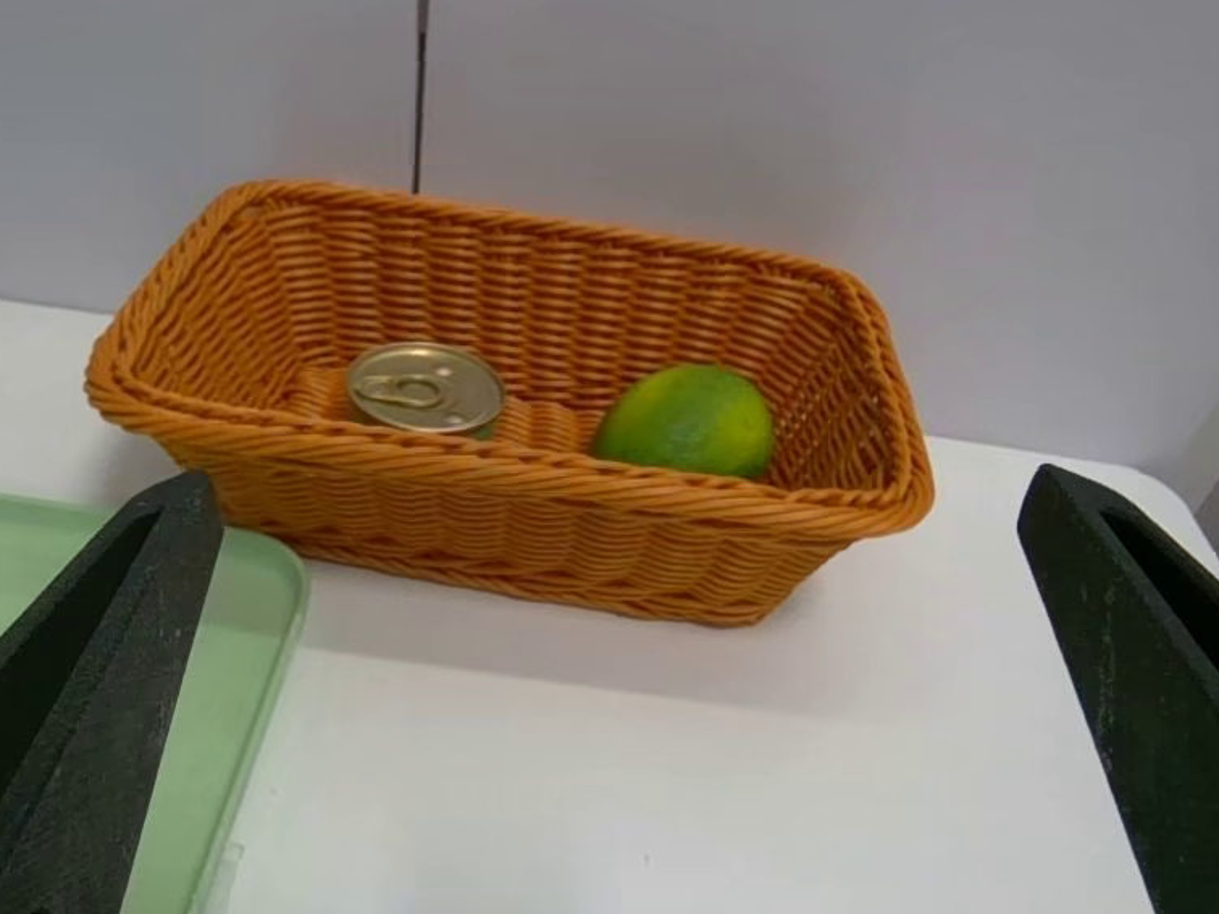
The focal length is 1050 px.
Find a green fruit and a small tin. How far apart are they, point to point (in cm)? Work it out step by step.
Green fruit: pixel (686, 423), depth ~ 40.8 cm
Small tin: pixel (422, 383), depth ~ 44.7 cm
Difference across the image ~ 10.9 cm
Depth difference = 44.7 - 40.8 = 3.9 cm
Distance = sqrt(difference across the image**2 + depth difference**2) = sqrt(10.9**2 + 3.9**2) = 11.6 cm
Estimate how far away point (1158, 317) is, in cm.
50.6
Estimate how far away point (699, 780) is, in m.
0.38
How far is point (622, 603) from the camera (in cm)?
42.7
